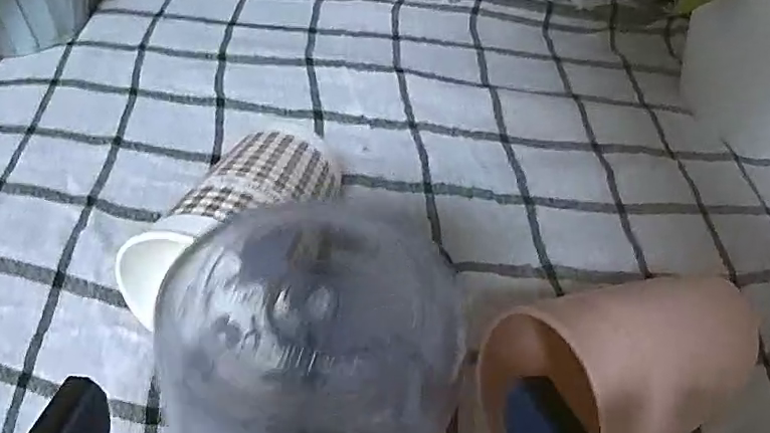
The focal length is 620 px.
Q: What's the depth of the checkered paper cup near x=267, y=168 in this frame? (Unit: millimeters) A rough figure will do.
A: 243mm
